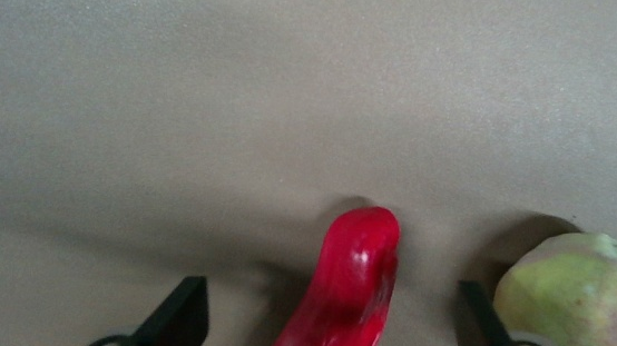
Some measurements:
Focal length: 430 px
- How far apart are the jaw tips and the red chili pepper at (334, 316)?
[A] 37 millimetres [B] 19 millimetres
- [B] 19 millimetres
